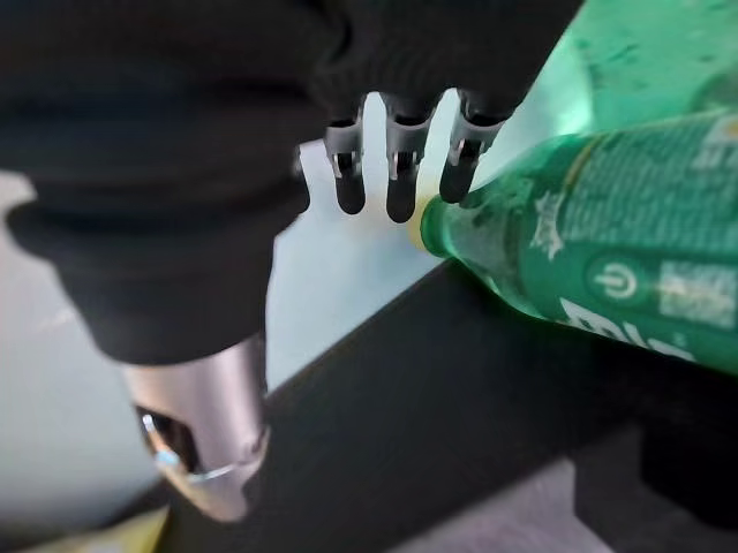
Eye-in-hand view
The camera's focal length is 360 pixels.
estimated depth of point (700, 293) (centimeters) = 7
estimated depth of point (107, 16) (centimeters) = 4
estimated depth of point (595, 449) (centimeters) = 10
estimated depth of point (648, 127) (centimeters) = 9
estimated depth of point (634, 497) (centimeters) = 9
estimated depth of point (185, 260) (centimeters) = 6
